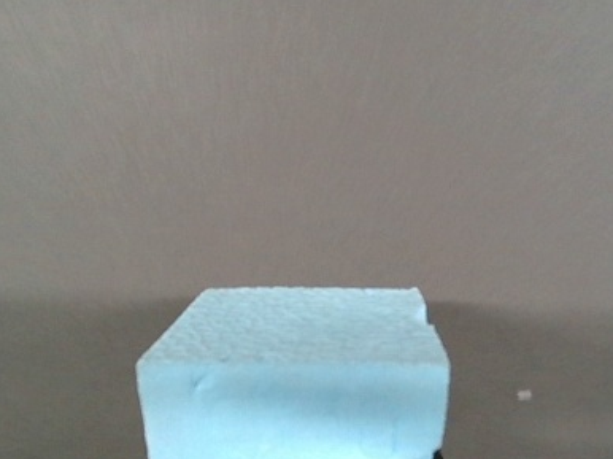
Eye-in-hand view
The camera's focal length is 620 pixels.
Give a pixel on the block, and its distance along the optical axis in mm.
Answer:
x=291, y=434, 111 mm
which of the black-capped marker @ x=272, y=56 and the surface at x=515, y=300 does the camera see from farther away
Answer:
No black-capped marker in view.
